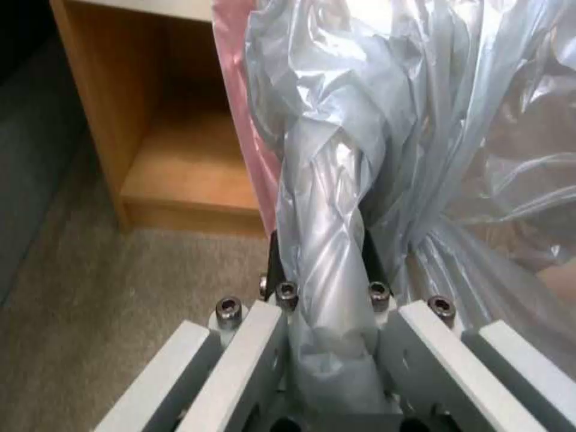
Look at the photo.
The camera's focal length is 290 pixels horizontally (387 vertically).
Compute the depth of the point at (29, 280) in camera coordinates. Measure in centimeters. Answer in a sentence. The camera sees the point at (29, 280) at a depth of 41.2 cm.
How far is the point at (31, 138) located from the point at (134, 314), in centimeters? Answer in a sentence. As the crow flies, the point at (31, 138) to the point at (134, 314) is 25.9 cm.
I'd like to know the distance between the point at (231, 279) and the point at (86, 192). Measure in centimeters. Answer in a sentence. Going straight from the point at (231, 279) to the point at (86, 192) covers 28.9 cm.
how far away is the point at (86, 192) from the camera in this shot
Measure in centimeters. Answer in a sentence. Looking through the camera, the point at (86, 192) is about 50.5 cm away.
